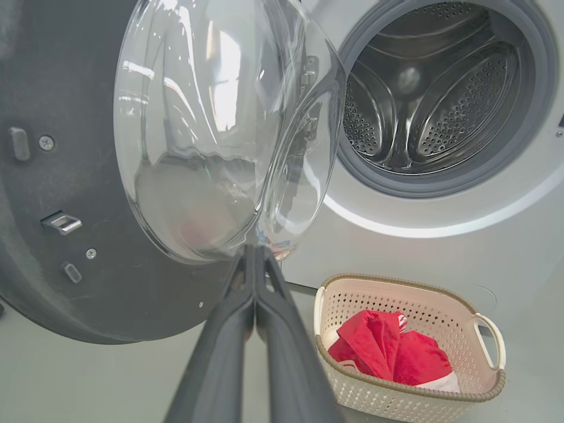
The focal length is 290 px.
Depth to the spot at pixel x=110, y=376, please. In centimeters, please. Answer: 50.6 cm
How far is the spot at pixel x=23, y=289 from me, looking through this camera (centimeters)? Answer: 14.8 cm
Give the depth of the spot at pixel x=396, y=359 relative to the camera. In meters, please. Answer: 0.501 m
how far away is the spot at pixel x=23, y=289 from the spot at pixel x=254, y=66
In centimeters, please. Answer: 20.5 cm
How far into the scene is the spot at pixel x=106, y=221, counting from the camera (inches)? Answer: 7.0 in
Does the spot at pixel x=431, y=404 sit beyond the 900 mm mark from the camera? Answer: no
